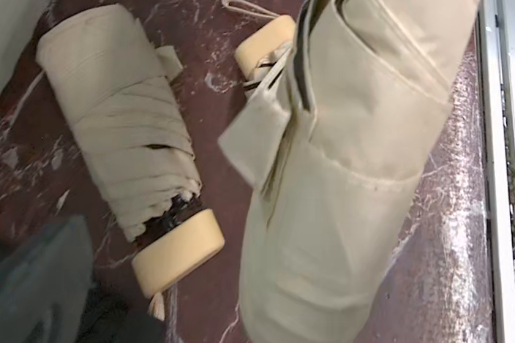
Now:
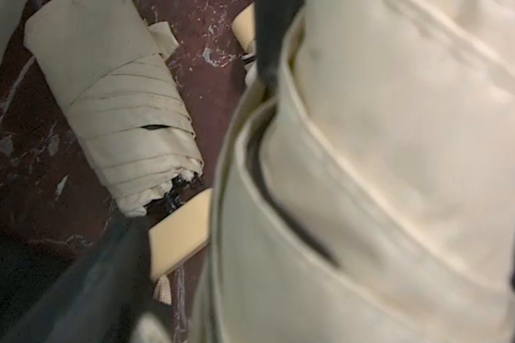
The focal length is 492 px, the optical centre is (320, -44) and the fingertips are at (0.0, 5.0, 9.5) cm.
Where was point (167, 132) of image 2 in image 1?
[169, 152]
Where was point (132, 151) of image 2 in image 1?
[135, 168]
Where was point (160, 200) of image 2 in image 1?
[159, 217]
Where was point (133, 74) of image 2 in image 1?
[140, 94]
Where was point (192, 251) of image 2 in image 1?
[189, 267]
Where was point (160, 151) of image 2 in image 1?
[162, 170]
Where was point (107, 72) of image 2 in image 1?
[116, 90]
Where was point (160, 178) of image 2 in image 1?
[161, 197]
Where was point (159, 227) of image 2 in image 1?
[154, 246]
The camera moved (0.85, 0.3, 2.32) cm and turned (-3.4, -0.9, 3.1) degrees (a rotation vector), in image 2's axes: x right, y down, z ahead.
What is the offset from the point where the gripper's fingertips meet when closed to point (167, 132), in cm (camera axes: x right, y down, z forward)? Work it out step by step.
Same point in image 1: (169, 152)
Lens distortion: small
Without the rotation = (169, 152) rotated by (3.4, 0.9, -3.1) degrees = (190, 126)
Disparity in x = 190 - 167 = 23 px
Pixels from centre = 190 - 320 = -130 px
Depth = (focal length * move right - pixels from centre * move ahead) / disparity = (492 * 0.85 - (-130) * 2.32) / 23 = (418.2 - (-301.6)) / 23 = 719.8 / 23 = 31.3 cm
Right of the camera ~ -9.8 cm
Down from the camera ~ 10.4 cm
From the fingertips = (right, down, depth) - fingertips = (-9.8, 10.4, 31.3) - (0.0, 5.0, 9.5) = (-9.8, 5.4, 21.8) cm
Is that point where the fingertips would close? no
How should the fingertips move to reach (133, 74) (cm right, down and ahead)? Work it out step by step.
Same point in image 1: (140, 94)
Lens distortion: small
Without the rotation = (140, 94) rotated by (3.4, 0.9, -3.1) degrees = (158, 71)
Disparity in x = 158 - 133 = 25 px
Pixels from centre = 158 - 320 = -162 px
Depth = (focal length * move right - pixels from centre * move ahead) / disparity = (492 * 0.85 - (-162) * 2.32) / 25 = (418.2 - (-375.84)) / 25 = 794.04 / 25 = 31.8 cm
Right of the camera ~ -12.1 cm
Down from the camera ~ 7.1 cm
From the fingertips = (right, down, depth) - fingertips = (-12.1, 7.1, 31.8) - (0.0, 5.0, 9.5) = (-12.1, 2.1, 22.3) cm
Is that point where the fingertips would close? no
